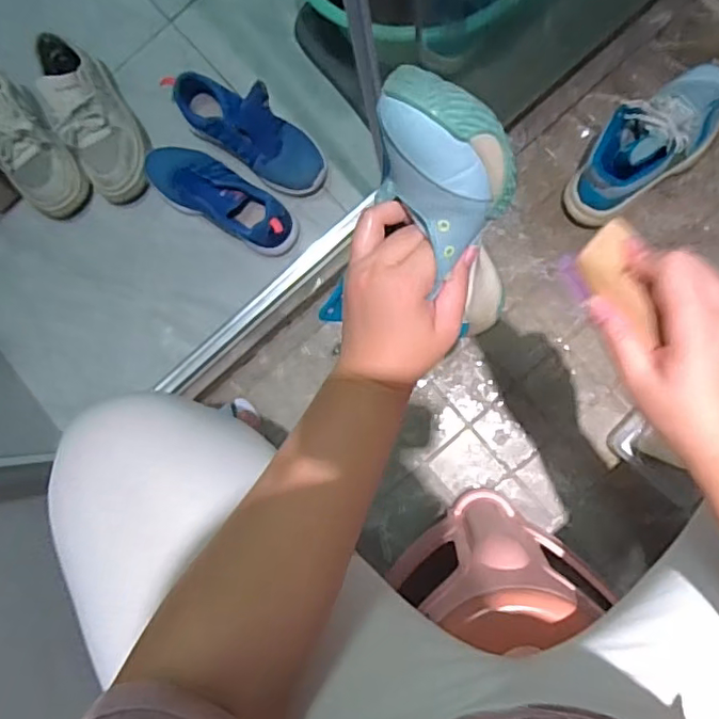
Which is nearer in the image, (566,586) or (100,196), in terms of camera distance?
(566,586)

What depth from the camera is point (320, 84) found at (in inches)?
39.99

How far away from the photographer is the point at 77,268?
3.413ft

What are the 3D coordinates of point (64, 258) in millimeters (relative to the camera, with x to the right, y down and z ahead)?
(-501, -171, 1046)

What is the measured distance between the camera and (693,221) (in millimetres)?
926

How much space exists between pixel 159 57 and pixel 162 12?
0.272ft

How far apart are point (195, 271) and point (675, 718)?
879 mm

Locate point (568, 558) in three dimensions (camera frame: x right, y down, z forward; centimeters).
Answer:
(26.2, 25.0, 77.3)

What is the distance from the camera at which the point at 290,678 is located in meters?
0.374

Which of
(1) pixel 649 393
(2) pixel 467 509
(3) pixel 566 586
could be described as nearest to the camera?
(1) pixel 649 393

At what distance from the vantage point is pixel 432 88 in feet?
1.148

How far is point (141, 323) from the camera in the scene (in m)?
1.028

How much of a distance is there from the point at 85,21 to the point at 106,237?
397mm

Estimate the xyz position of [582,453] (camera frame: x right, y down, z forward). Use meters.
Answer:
(0.335, 0.142, 0.924)

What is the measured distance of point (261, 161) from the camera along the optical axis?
95.7 centimetres

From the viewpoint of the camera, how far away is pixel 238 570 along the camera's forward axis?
1.177 ft

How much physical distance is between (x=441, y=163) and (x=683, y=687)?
0.387 meters

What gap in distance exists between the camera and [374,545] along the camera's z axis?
931mm

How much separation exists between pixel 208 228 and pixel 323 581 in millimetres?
771

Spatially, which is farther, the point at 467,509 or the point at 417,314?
the point at 467,509

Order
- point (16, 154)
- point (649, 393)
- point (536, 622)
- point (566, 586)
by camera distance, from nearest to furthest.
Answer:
point (649, 393) < point (536, 622) < point (566, 586) < point (16, 154)

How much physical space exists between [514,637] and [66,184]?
935 mm

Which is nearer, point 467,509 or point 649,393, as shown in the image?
point 649,393
